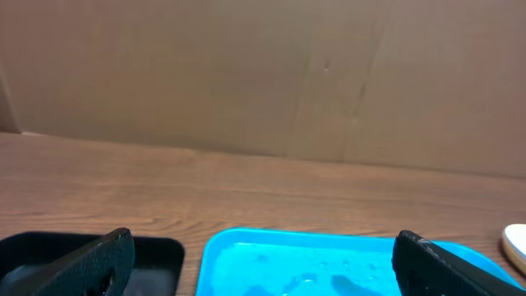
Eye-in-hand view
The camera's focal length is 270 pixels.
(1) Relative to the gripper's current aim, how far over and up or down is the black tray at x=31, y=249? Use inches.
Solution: Left: 9.8in and down: 5.9in
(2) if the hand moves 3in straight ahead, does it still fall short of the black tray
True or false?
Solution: True
